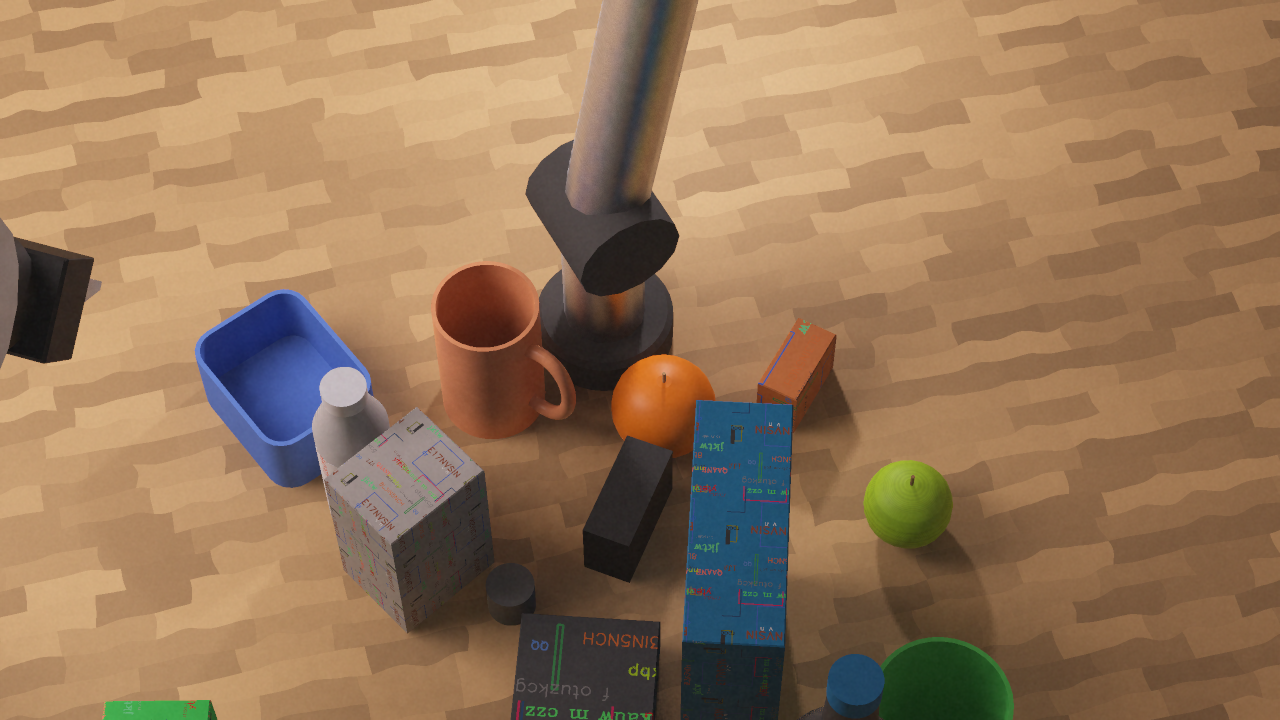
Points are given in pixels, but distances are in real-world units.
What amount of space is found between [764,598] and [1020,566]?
31.7 cm

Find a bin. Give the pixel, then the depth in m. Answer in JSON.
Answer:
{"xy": [273, 380], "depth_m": 1.812}

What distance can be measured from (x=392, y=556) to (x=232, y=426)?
222mm

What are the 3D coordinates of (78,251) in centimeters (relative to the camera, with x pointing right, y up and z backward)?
(-41.2, 8.0, -187.5)

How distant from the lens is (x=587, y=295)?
1.74 meters

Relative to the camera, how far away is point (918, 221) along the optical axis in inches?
74.28

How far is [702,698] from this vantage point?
1.53m

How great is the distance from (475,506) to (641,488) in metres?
0.12

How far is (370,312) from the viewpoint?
6.056 feet

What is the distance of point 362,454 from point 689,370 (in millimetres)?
244

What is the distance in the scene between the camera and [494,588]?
1695mm

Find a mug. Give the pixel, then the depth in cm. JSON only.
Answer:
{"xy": [501, 373], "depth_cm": 171.8}

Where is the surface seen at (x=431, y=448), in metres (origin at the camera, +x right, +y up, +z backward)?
(-0.134, -0.057, -1.639)

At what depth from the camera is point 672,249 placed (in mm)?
1707

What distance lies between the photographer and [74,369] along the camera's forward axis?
1821 millimetres

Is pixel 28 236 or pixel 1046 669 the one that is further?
pixel 28 236

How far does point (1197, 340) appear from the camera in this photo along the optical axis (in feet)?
6.00

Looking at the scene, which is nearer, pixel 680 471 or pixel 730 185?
pixel 680 471
